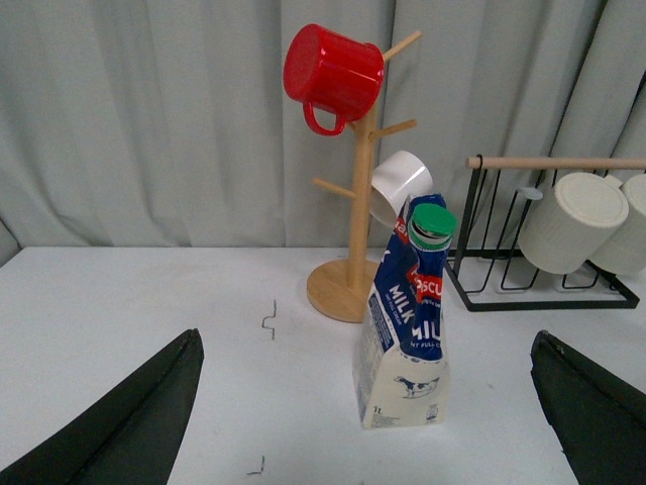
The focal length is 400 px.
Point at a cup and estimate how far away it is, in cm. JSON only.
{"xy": [333, 73], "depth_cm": 34.3}
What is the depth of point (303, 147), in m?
0.507
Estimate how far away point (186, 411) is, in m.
0.091
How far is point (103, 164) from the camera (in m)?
0.516
